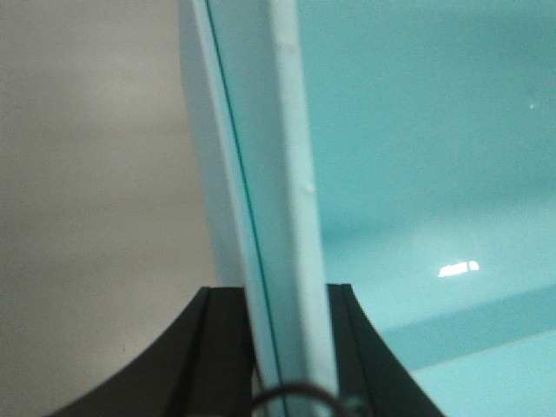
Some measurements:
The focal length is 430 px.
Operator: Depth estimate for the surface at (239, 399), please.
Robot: 6.8 centimeters.
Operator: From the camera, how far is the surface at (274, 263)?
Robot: 8.8 centimeters.
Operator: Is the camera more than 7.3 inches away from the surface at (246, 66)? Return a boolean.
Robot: False
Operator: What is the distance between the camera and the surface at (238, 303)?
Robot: 9.6 centimeters.
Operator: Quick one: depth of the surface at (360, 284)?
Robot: 23.3 centimeters.
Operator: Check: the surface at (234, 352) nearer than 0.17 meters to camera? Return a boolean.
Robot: True
